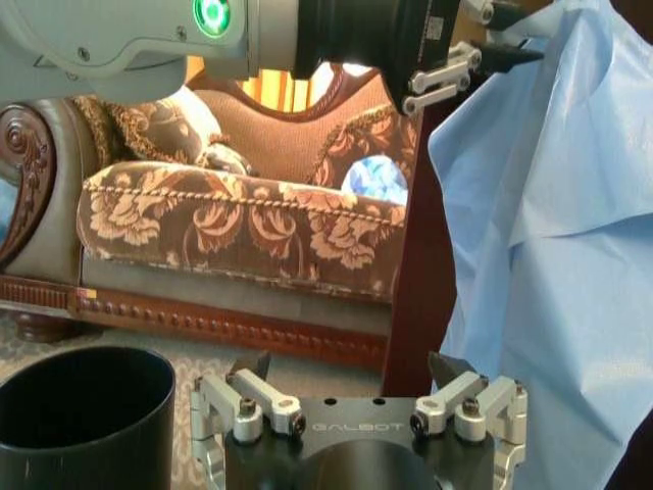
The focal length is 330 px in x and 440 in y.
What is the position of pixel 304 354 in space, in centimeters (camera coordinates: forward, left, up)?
(104.4, 7.9, -24.4)

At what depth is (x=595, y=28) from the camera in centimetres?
21.6

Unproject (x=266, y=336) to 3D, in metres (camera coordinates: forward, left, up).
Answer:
(1.031, 0.195, -0.198)

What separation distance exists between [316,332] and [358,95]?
3.885 ft

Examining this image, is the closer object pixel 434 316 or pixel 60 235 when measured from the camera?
pixel 434 316

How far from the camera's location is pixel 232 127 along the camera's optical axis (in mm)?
1739

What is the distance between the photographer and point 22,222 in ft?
3.14

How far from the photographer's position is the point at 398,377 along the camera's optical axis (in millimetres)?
675

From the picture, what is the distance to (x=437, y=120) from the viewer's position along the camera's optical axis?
0.57 metres

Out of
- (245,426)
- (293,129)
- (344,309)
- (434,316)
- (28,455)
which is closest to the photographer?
(245,426)

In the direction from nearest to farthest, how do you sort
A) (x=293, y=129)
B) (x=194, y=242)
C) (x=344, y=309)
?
(x=194, y=242), (x=344, y=309), (x=293, y=129)

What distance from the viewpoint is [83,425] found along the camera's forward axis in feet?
1.83

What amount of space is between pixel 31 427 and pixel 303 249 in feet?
2.01

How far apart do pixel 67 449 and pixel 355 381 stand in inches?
33.76

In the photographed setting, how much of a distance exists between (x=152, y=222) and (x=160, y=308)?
8.60 inches

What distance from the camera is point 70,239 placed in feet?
3.19

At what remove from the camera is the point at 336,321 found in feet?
3.44

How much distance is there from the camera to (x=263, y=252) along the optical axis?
930mm

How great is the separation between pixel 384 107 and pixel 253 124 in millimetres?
687

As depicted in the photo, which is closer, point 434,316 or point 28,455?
point 28,455

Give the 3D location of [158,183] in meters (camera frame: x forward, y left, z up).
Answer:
(0.927, 0.480, 0.143)

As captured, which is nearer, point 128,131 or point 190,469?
point 190,469

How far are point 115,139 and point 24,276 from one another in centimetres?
40.4
